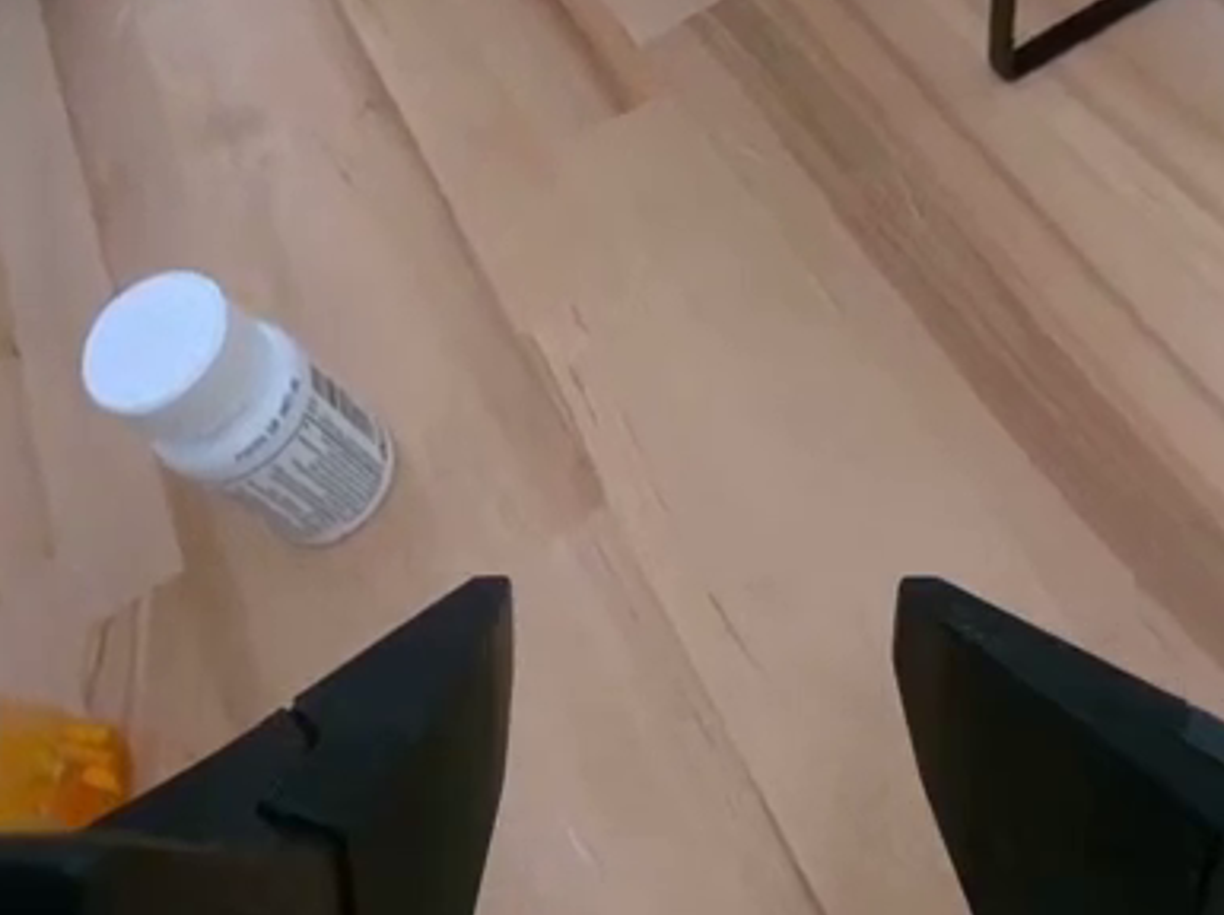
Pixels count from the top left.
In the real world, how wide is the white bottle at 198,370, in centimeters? 4.6 centimeters.
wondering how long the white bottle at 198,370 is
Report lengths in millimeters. 99 millimeters.
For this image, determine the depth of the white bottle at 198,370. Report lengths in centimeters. 26.4 centimeters.
